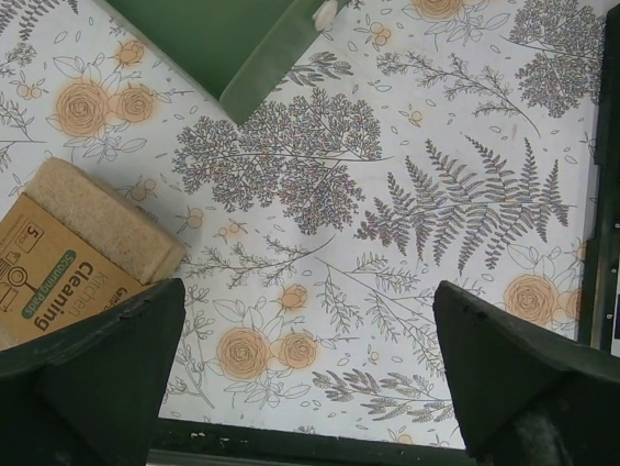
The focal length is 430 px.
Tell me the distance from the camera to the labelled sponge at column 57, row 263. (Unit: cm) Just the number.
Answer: 26.6
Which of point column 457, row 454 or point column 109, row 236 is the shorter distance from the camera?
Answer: point column 109, row 236
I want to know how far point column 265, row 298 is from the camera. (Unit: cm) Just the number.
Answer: 31.6
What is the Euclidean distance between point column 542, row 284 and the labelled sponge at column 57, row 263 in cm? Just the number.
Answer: 33.2
